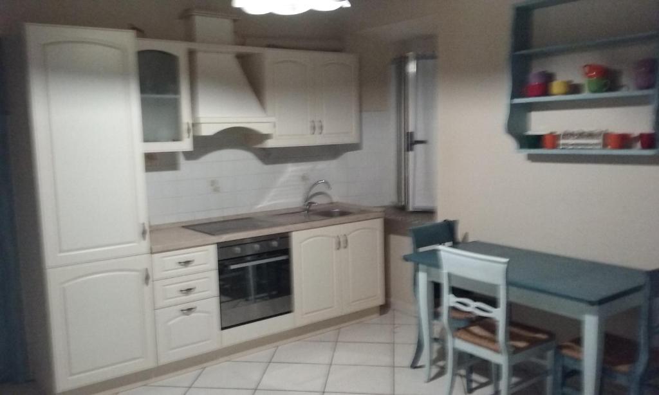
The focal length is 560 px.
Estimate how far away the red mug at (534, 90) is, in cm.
302.7
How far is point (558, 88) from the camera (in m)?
2.932
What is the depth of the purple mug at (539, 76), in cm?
302.7
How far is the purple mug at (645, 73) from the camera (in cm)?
258.0
